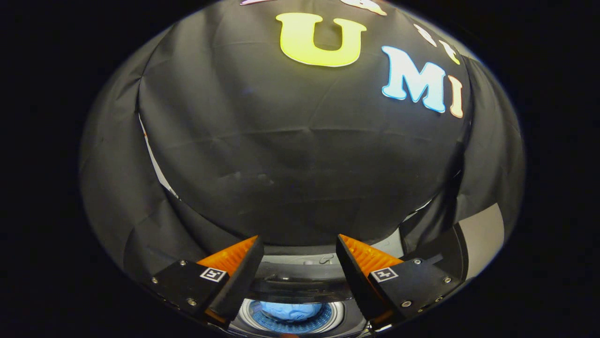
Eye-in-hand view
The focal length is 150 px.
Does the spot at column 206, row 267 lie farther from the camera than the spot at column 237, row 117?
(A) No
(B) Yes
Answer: (A)
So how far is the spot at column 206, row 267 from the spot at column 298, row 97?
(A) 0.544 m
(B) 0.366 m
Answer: (A)
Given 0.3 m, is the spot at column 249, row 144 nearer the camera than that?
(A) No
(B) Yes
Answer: (A)
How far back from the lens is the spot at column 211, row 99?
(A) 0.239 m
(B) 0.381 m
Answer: (B)
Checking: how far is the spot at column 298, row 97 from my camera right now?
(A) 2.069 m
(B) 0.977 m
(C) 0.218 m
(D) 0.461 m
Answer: (D)
